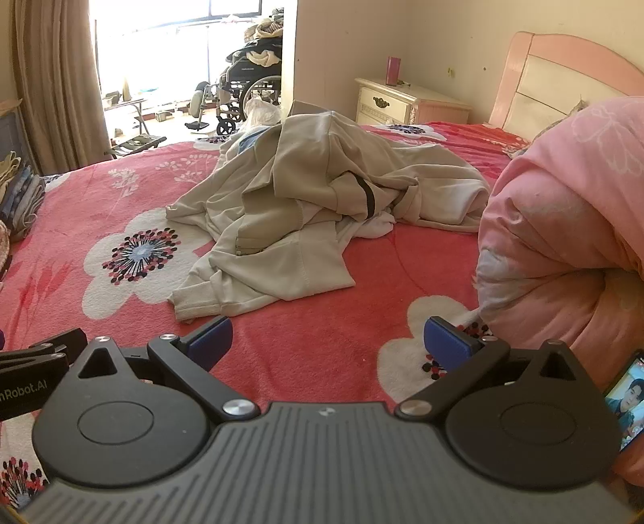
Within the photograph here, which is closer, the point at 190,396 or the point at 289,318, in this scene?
the point at 190,396

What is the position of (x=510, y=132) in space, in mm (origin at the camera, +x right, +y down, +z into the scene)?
(795, -563, 1041)

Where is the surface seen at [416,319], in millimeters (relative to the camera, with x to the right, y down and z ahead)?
(100, 64, 323)

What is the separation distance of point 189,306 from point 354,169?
28.7cm

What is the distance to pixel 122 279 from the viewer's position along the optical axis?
333 mm

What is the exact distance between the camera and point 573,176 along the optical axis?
0.198 m

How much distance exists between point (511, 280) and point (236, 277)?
298 millimetres

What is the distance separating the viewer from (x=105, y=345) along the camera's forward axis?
0.243 ft

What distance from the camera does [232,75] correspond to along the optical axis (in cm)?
180.1

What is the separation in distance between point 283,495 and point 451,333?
93 mm

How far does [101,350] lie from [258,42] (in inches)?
89.78

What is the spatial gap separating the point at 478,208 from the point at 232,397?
0.510 metres

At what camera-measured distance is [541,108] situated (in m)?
0.858

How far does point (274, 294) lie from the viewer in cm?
32.5

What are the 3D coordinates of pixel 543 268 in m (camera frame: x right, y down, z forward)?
(0.208, 0.007, 0.235)

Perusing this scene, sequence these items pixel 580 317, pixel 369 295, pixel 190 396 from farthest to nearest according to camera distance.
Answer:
pixel 369 295
pixel 580 317
pixel 190 396

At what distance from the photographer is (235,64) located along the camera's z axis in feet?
5.740

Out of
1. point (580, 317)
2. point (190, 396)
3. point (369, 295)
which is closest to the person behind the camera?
point (190, 396)

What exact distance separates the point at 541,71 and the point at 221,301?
1382 millimetres

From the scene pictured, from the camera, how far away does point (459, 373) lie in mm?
71

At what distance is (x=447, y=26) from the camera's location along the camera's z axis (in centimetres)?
122.1

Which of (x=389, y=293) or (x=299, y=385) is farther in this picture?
(x=389, y=293)

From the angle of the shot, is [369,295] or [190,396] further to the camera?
[369,295]
